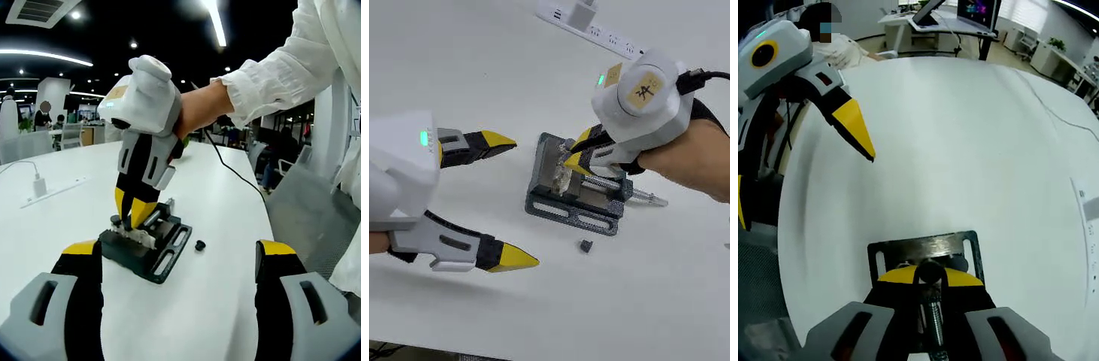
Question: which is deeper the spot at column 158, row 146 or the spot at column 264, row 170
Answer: the spot at column 264, row 170

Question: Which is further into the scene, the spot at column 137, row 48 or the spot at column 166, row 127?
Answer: the spot at column 137, row 48

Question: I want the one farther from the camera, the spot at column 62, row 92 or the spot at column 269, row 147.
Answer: the spot at column 62, row 92

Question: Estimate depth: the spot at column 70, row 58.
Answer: 2.70 m

